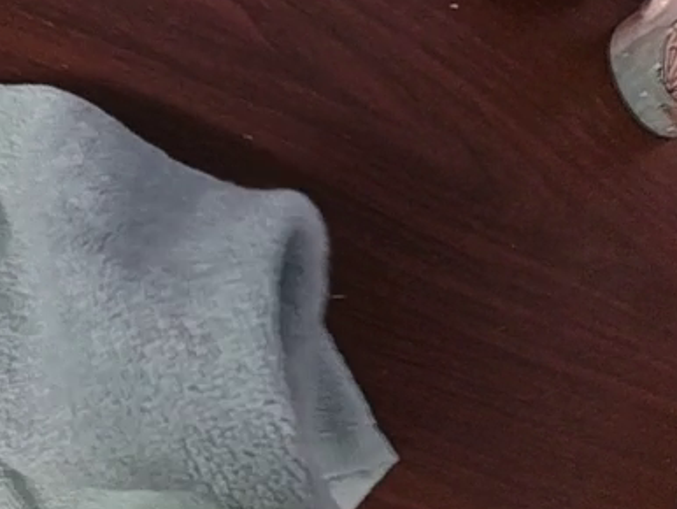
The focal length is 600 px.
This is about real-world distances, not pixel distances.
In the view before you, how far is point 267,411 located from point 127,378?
0.039 m

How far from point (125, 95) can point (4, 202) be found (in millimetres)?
58

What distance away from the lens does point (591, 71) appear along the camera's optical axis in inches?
11.36

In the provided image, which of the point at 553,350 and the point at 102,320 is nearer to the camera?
the point at 102,320

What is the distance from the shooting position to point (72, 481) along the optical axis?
0.154 meters

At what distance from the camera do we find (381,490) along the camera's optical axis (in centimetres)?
20.7

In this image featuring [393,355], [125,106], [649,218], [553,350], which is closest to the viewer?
[125,106]

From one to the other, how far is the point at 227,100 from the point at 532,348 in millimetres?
159

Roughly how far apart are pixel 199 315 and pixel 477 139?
16.5cm

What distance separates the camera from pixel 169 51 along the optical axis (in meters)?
0.205

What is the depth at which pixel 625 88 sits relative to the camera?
28.9 cm

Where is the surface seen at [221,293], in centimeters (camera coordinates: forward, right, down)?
(12.8, -2.5, 0.9)

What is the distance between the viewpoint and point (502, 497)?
225mm

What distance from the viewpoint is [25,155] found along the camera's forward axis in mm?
168

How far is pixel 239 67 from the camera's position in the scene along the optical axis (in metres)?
0.214

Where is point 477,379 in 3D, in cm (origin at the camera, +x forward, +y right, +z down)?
(23.0, 5.6, 5.0)

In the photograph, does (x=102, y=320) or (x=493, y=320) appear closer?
(x=102, y=320)

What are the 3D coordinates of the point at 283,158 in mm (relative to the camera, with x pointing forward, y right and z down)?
(215, -20, -35)

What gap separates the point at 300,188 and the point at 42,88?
98 mm

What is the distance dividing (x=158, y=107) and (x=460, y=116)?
4.96 inches

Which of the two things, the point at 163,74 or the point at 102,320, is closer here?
the point at 102,320

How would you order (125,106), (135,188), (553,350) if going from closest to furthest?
1. (135,188)
2. (125,106)
3. (553,350)

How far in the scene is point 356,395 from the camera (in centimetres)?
20.4
